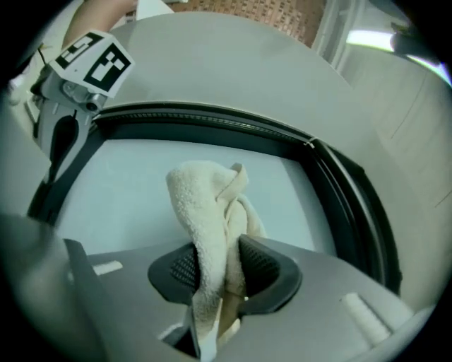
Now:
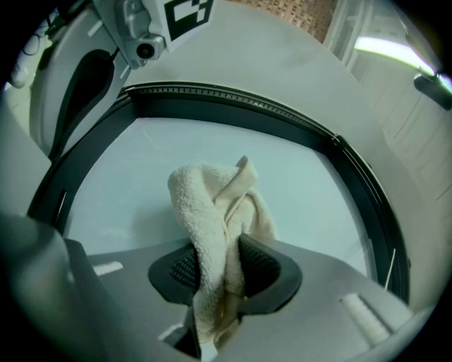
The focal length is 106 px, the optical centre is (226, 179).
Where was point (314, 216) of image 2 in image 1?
hidden
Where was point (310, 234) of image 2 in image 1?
hidden
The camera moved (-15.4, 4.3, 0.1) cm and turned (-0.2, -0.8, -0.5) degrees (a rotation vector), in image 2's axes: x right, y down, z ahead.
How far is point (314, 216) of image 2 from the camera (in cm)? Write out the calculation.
In image 1: hidden, so can't triangulate
Estimated depth ≈ 16.7 cm
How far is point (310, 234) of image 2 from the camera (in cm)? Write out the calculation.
In image 1: hidden, so can't triangulate
Estimated depth ≈ 14.3 cm
